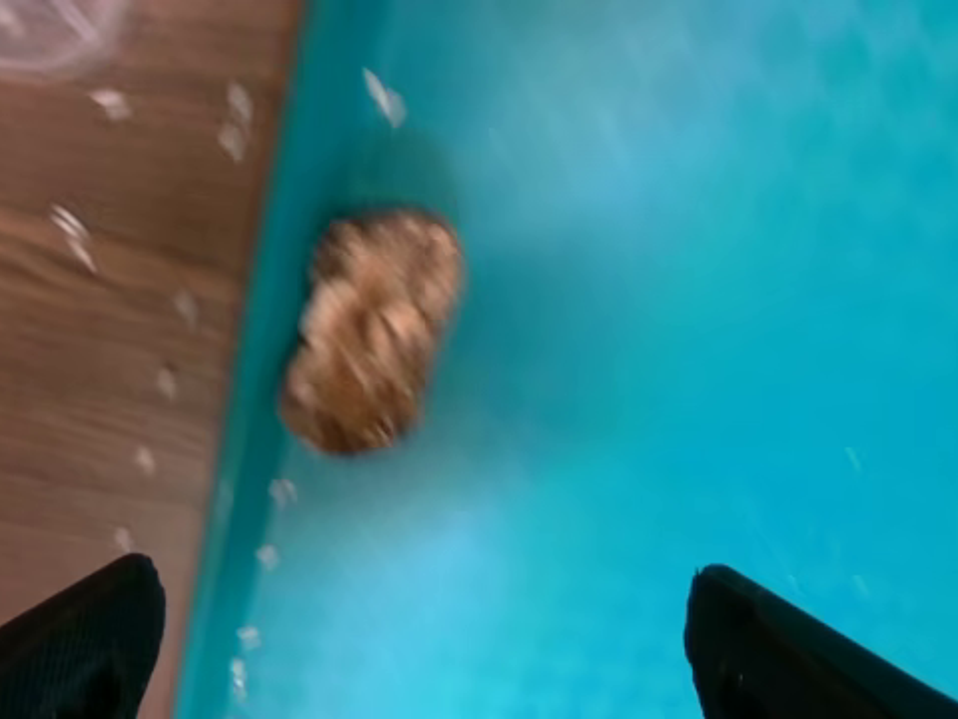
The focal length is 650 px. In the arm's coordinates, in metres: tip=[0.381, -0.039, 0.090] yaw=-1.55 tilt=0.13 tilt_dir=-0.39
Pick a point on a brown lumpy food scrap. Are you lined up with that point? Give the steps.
Brown lumpy food scrap: pixel (368, 328)
Spot straight below the gripper: (409, 396)
Error right in the image ≈ -0.011 m
Error up in the image ≈ 0.019 m
Image right, in the arm's axes = (cos(yaw), sin(yaw)) = (cos(-1.55), sin(-1.55)) = (0.021, -1.000)
Image up, in the arm's axes = (-sin(yaw), cos(yaw)) = (1.000, 0.021)
Move = error right × image right + error up × image up = -0.011 × (0.021, -1.000) + 0.019 × (1.000, 0.021) = (0.019, 0.011) m
Goal = tip + move = (0.381, -0.039) + (0.019, 0.011) = (0.400, -0.028) m
Length of the move = √(0.019² + 0.011²) = 0.022 m
Lined up (within 0.02 m)? 0.022 ≥ 0.02, so no
